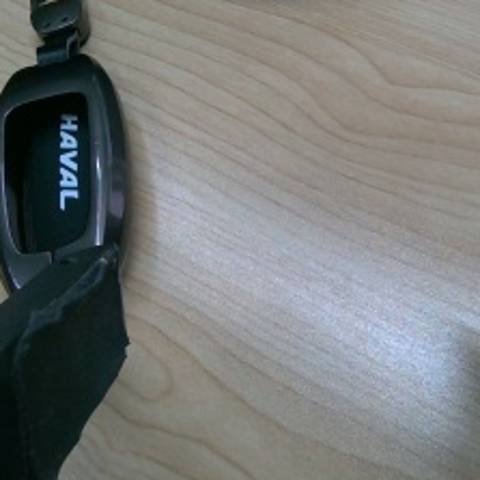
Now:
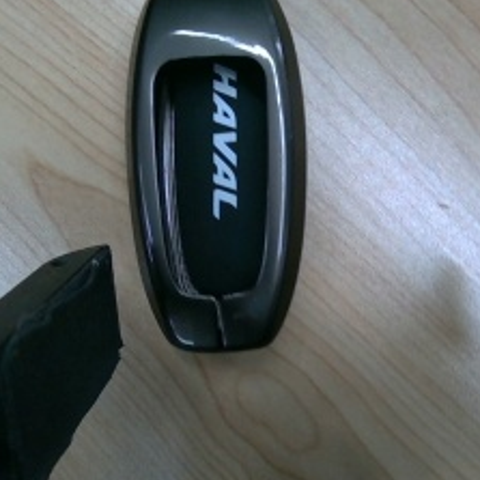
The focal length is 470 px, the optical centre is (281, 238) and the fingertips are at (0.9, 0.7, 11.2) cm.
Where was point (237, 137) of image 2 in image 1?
[77, 153]
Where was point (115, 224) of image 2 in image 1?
out of view
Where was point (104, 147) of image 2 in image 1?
out of view
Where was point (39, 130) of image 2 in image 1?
out of view
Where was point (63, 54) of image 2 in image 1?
out of view
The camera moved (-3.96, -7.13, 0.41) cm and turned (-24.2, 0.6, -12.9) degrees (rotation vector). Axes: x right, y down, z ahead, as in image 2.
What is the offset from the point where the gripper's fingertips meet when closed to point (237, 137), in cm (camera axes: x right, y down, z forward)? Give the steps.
Match in image 1: (77, 153)
Lens distortion: small
Corrected for the turn = (77, 153) rotated by (24.2, -0.6, 12.9) degrees = (81, -144)
Disparity in y = -144 − 137 = -281 px
Pixels from centre = -144 − 238 = -382 px
Depth = (focal length × move down − pixels from centre × move ahead) ÷ disparity = (470 × (-7.13) − (-382) × 0.41) ÷ (-281) = (-3351.1 − (-156.62)) ÷ (-281) = -3194.48 ÷ (-281) = 11.4 cm
Right of the camera = (x − centre x) × depth ÷ focal length = (237 − 281) × 11.4 ÷ 470 = -1.1 cm
Down from the camera = (y − centre y) × depth ÷ focal length = (137 − 238) × 11.4 ÷ 470 = -2.4 cm
From the fingertips = (right, down, depth) − fingertips = (-1.1, -2.4, 11.4) − (0.9, 0.7, 11.2) = (-2.0, -3.1, 0.2) cm
Between the fingers? no
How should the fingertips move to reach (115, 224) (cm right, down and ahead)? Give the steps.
Match in image 1: out of view, so can't triangulate
Depth ≈ 12.2 cm
Right of the camera = (x − centre x) × depth ÷ focal length = (115 − 281) × 12.2 ÷ 470 = -4.3 cm
Down from the camera = (y − centre y) × depth ÷ focal length = (224 − 238) × 12.2 ÷ 470 = -0.4 cm
From the fingertips = (right, down, depth) − fingertips = (-4.3, -0.4, 12.2) − (0.9, 0.7, 11.2) = (-5.2, -1.1, 1.0) cm
Between the fingers? no
